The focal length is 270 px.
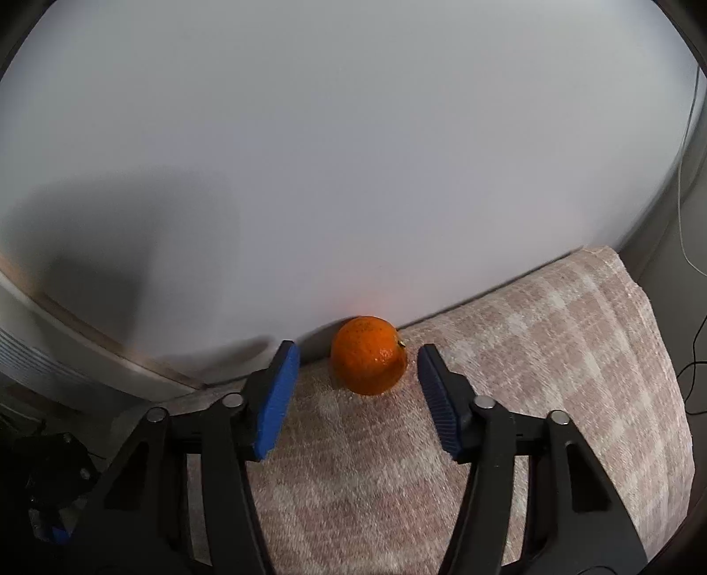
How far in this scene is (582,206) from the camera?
12.3 centimetres

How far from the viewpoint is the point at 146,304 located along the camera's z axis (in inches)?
3.20

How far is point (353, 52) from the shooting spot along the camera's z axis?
4.2 centimetres

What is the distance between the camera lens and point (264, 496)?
4.01 inches

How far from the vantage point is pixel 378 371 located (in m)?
0.114

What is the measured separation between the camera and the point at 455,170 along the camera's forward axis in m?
0.078

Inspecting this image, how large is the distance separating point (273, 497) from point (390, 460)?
6.5cm

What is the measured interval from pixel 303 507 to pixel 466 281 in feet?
0.495

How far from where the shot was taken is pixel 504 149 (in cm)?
7.5

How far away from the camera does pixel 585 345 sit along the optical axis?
0.119m

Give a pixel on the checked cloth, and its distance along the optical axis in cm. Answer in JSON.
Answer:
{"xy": [552, 354], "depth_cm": 12.3}

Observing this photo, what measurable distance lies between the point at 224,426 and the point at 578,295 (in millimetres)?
203

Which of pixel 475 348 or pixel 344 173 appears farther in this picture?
pixel 475 348

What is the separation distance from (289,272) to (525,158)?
0.099 meters

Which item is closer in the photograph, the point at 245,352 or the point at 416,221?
the point at 416,221

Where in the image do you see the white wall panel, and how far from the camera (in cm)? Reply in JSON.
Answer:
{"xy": [353, 155], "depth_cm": 6.5}

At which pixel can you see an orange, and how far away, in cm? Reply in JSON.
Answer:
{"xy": [369, 361], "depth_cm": 11.3}

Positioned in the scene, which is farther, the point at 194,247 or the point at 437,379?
the point at 437,379

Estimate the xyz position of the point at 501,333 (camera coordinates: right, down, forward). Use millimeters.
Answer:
(82, 31, 136)

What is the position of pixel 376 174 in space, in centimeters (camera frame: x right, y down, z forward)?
(0.6, -2.9, 7.2)
